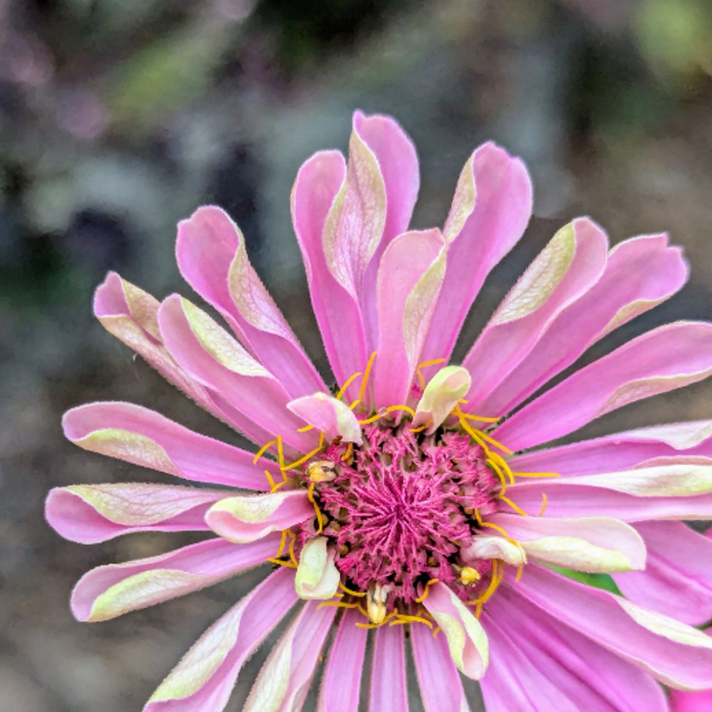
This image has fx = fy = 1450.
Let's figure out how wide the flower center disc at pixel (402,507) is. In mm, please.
Best guess: 19 millimeters.
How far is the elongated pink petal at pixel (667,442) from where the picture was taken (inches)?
Looks like 5.3 inches.
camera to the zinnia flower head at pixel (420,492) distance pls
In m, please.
0.142 meters or so.
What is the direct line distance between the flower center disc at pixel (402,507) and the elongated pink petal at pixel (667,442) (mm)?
About 26 millimeters, straight-line.
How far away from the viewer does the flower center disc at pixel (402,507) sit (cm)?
Around 14.2 centimeters.
